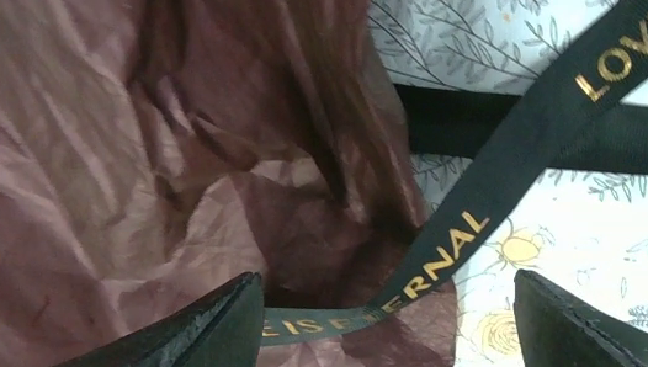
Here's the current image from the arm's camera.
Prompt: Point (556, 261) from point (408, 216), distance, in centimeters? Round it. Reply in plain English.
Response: Between point (556, 261) and point (408, 216), the distance is 7 centimeters.

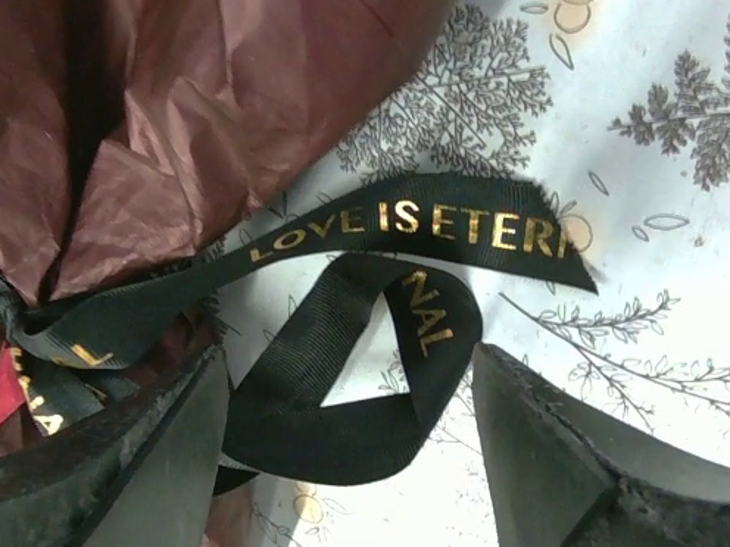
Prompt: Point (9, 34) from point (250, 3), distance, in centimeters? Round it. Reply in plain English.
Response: Between point (9, 34) and point (250, 3), the distance is 6 centimeters.

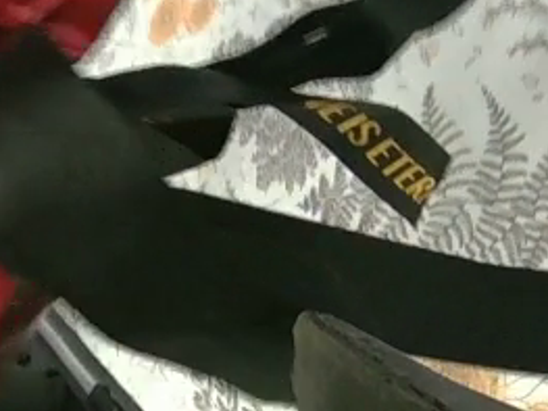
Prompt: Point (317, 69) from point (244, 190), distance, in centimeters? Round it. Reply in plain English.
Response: Between point (317, 69) and point (244, 190), the distance is 27 centimeters.

